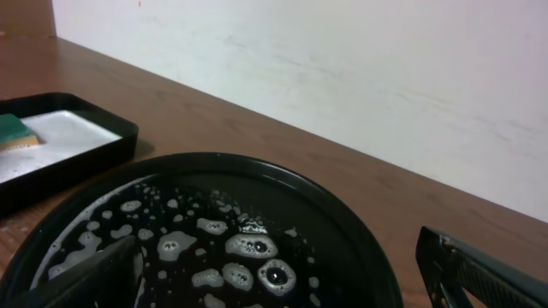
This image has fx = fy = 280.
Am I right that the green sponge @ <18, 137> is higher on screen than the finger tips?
Yes.

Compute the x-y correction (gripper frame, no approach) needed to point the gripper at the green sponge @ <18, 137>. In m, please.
0.329 meters left and 0.058 meters down.

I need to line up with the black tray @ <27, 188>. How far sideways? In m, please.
0.260 meters left.

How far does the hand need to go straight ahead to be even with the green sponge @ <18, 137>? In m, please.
About 0.258 meters.

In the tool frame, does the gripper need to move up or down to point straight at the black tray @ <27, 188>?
Down.

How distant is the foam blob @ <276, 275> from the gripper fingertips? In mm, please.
About 217 millimeters.

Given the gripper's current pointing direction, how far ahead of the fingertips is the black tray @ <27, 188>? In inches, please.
About 6.9 inches.

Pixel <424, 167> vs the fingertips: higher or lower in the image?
Higher.

